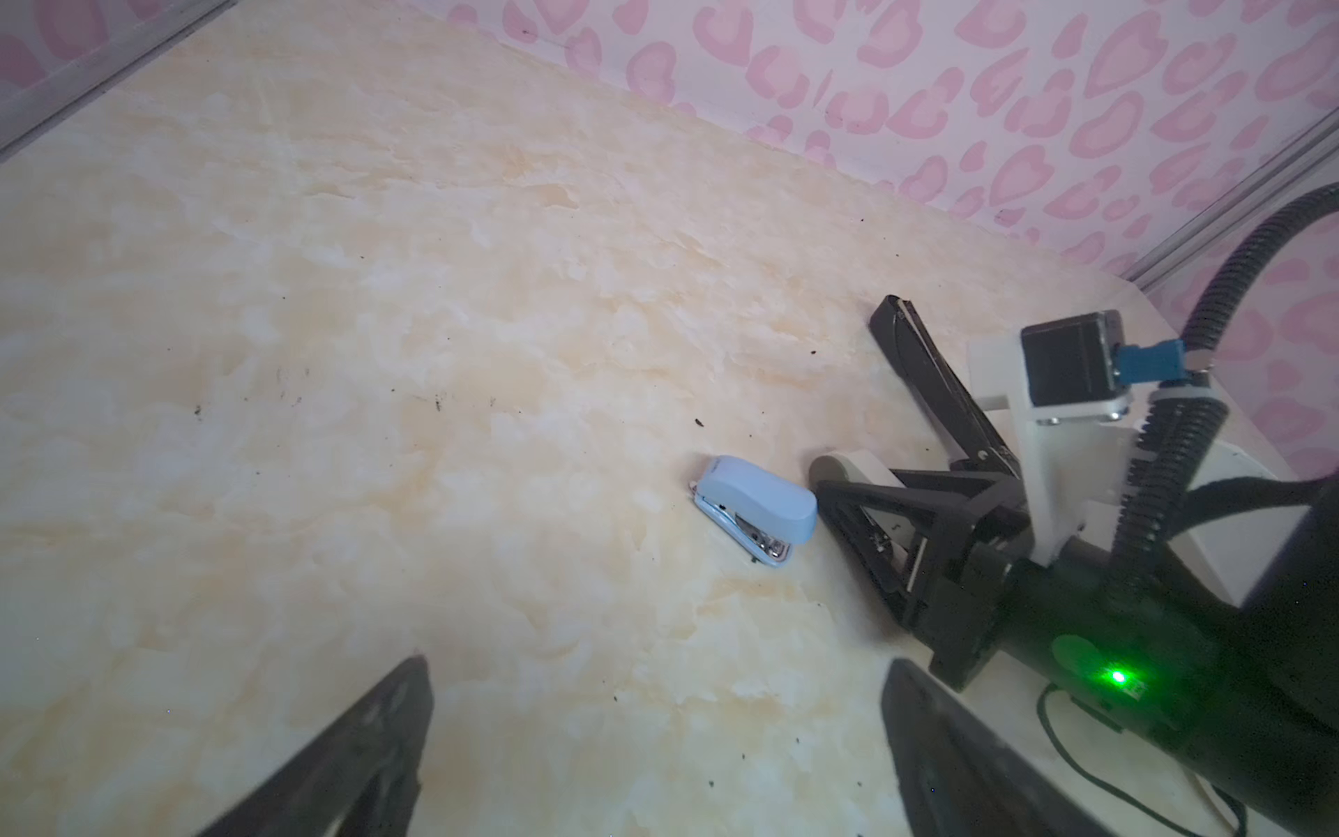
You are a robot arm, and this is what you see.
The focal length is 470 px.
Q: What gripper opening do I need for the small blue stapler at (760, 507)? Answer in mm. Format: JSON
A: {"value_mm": 39}
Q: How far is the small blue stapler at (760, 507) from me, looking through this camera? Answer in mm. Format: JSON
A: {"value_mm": 229}
